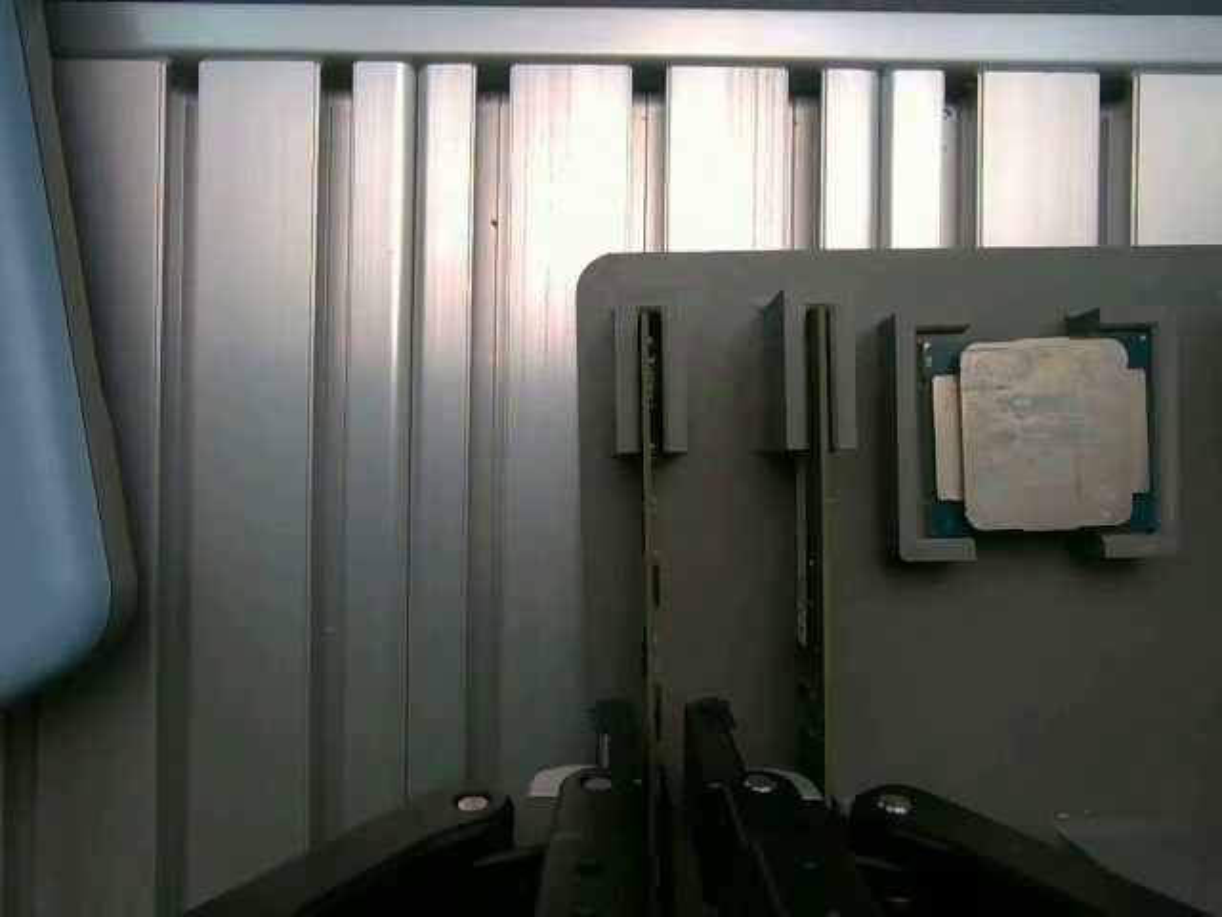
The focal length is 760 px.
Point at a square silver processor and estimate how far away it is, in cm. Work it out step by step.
Pixel: (1041, 449)
Endpoints: (934, 438), (1144, 430)
Span in the image = sqrt((1144 - 934)^2 + (438 - 430)^2) = 210 px
Physical span ≈ 4.8 cm
Distance from the camera = focal length * physical span / span in the image = 760 * 4.8 / 210 = 17.4 cm
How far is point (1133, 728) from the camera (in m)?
0.18
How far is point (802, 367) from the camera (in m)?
0.16
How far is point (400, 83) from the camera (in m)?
0.19
